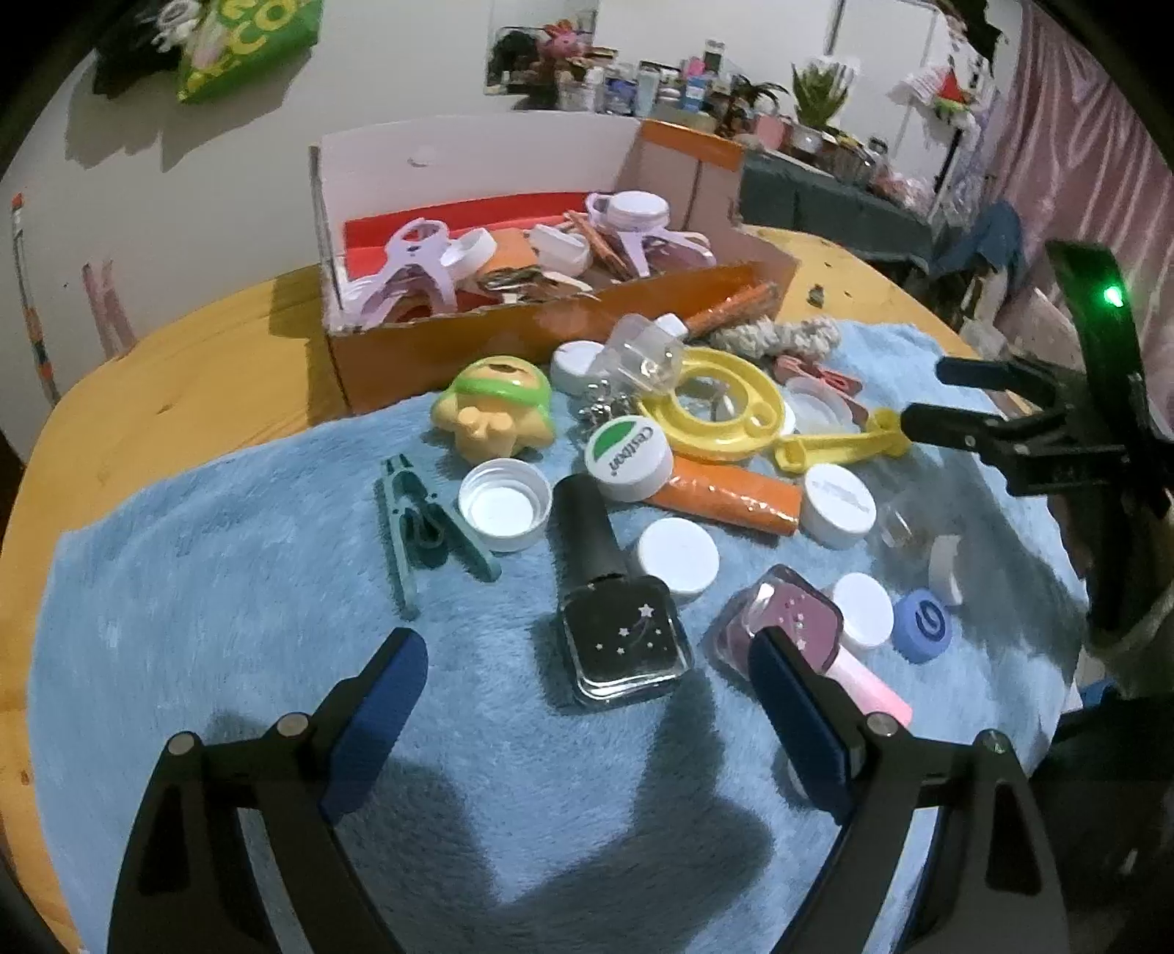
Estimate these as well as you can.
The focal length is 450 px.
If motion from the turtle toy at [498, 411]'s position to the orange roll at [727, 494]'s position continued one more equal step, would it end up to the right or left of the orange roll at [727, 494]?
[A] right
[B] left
A
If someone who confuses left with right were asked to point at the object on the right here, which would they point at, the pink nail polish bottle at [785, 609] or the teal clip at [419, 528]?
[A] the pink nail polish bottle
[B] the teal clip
B
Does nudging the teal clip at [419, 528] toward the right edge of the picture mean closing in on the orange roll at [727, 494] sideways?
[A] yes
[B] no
A
